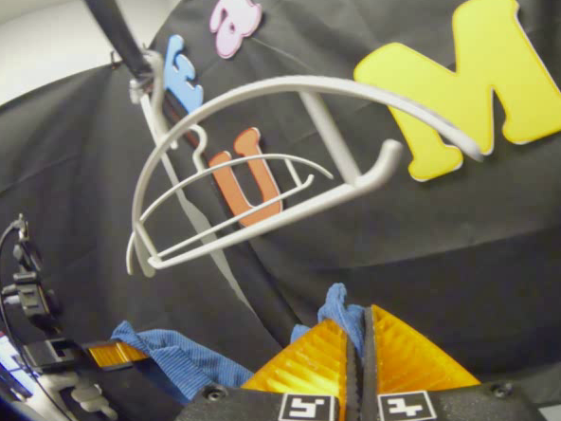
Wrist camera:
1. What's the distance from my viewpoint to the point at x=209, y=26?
Approx. 30.1 in
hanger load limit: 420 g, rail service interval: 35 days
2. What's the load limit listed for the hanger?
420 g
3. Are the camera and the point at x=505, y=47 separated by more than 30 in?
No
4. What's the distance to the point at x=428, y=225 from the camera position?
Approx. 20.2 in
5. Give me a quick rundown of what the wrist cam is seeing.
Two white hangers hang from a rail in front of a black cloth backdrop with big colourful letters on it, including a yellow M. At the bottom, orange gripper fingers with black-and-white markers are holding some blue fabric, and another gripper at lower left also has hold of blue fabric.
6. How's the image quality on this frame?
It's well lit but a bit soft, with little fine detail.
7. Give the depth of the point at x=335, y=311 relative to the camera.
Approx. 5.0 in
